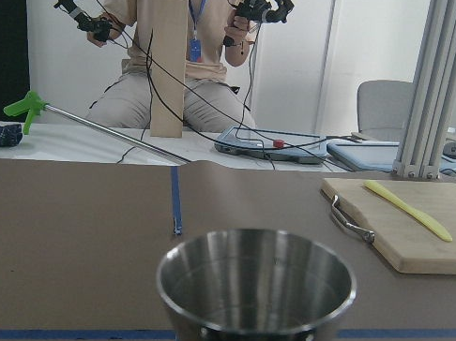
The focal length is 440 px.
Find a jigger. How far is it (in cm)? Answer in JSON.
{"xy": [237, 340], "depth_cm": 16.6}
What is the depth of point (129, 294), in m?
0.357
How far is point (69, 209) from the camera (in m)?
0.505
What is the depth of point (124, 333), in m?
0.310
